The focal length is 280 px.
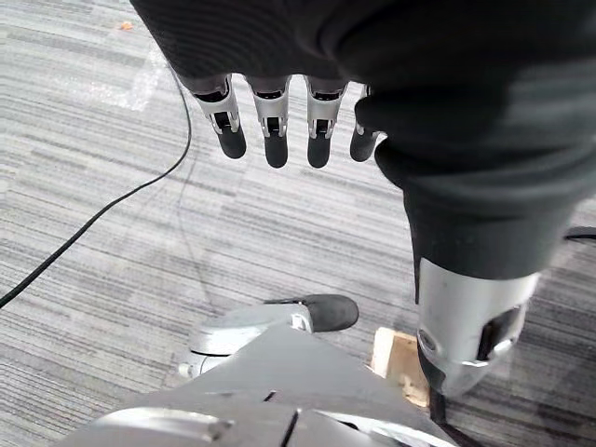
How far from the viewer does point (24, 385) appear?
1.619 ft

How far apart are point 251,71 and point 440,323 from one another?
99 mm

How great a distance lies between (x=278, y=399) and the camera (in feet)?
0.424

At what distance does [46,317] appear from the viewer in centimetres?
52.6

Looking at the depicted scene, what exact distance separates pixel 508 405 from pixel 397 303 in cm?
25.4

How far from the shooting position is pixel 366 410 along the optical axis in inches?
4.88

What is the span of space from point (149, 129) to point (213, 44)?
2.207ft

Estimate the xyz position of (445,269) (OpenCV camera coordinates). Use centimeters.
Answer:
(3.8, 1.0, 7.7)

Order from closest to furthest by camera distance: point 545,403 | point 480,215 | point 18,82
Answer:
point 480,215 < point 545,403 < point 18,82

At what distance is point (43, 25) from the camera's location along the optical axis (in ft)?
2.417

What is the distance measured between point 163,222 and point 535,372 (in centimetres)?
75.6

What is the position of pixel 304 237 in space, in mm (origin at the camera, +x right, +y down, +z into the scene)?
(-4, 9, 558)

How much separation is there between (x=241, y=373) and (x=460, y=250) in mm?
152

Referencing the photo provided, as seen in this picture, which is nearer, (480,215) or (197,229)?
(480,215)

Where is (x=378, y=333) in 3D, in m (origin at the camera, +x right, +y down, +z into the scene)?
(0.132, 0.185, 0.513)

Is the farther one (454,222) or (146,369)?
(146,369)

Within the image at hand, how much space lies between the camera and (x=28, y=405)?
1.590 ft

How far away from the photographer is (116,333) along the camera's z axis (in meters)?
0.517

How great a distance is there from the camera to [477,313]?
0.080 meters

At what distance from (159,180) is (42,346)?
37.4cm

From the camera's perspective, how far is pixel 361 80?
6.4 cm

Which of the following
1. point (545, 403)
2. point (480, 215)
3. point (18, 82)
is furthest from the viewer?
point (18, 82)

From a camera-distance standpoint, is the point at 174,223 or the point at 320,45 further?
the point at 174,223
